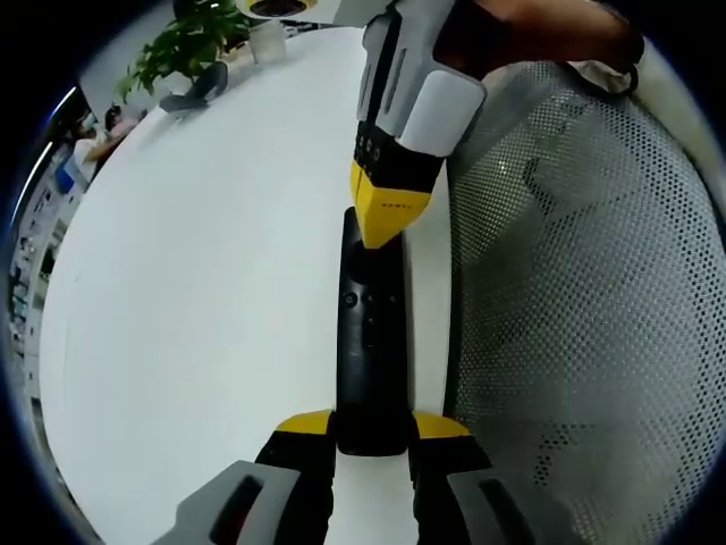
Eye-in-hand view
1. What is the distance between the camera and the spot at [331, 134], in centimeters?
Approximately 20.5 centimeters.
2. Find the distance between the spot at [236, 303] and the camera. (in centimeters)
Approximately 14.7 centimeters.
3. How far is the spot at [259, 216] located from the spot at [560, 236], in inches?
Approximately 8.3 inches.
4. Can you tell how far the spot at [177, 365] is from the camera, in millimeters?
Approximately 131 millimeters.
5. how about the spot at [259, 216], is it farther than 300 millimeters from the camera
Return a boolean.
False
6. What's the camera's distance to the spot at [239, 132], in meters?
Approximately 0.222 meters.
